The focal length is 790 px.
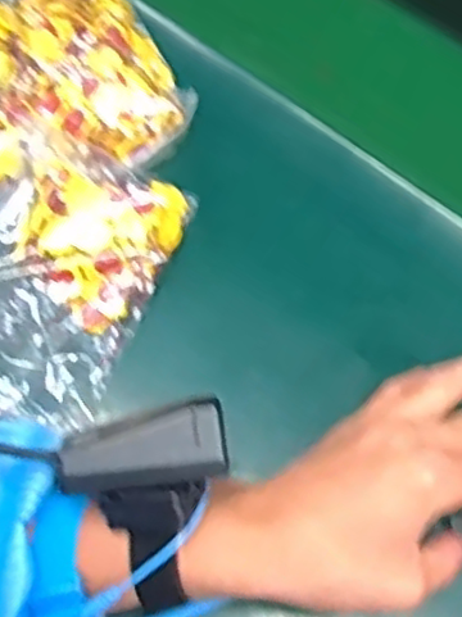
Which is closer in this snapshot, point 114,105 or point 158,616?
point 158,616

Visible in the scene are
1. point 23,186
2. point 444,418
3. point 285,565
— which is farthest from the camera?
point 23,186

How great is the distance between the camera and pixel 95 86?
1.545ft

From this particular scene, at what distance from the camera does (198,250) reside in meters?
0.47

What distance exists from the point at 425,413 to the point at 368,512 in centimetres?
6.2

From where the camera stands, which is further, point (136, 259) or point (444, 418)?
point (136, 259)

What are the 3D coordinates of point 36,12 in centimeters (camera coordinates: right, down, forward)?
(-12.2, -18.7, 49.1)

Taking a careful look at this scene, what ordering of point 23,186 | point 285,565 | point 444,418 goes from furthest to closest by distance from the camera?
point 23,186
point 444,418
point 285,565

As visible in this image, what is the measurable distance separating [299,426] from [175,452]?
4.32 inches

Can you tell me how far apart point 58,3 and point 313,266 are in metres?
0.23

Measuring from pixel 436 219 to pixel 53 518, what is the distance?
26.9 centimetres

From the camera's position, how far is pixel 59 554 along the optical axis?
1.120 ft

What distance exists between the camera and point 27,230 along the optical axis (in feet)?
1.43

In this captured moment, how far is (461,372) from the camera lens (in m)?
0.39

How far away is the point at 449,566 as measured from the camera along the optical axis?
0.36 meters

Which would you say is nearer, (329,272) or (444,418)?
(444,418)

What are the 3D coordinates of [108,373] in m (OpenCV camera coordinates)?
(-0.066, 0.035, 0.435)

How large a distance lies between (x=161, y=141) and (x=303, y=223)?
0.10 m

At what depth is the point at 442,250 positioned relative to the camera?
454 millimetres

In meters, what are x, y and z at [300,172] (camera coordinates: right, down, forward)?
(0.043, -0.083, 0.471)

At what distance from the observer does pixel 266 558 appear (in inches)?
13.07

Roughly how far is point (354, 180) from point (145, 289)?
0.462 feet

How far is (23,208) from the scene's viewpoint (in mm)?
430
